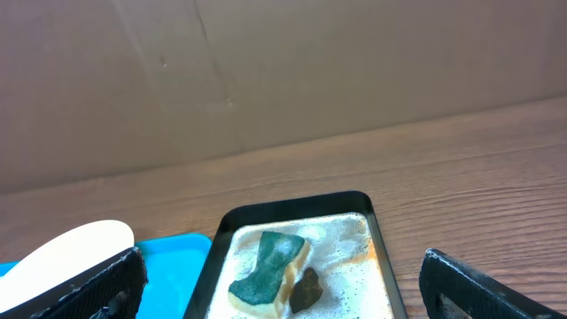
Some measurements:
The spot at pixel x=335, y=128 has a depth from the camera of 0.61 meters.
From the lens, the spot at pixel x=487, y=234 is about 0.30 meters away.
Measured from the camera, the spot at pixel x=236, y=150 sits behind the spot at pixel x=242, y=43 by 0.11 meters.
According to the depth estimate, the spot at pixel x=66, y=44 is 0.57 meters from the camera.
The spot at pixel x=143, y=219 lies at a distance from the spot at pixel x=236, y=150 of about 0.25 meters.
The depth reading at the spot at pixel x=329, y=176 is 0.48 meters.
